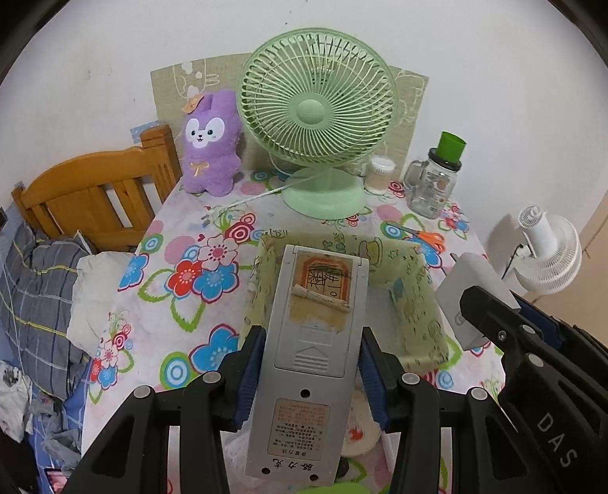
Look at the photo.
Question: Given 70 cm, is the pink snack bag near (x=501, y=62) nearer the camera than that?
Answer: no pink snack bag in this image

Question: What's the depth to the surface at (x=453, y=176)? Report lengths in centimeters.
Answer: 39.4 cm

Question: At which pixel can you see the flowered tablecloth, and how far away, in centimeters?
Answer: (x=180, y=277), 34.2 cm

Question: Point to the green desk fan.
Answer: (x=318, y=120)

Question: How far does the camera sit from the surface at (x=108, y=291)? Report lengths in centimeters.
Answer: 37.3 cm

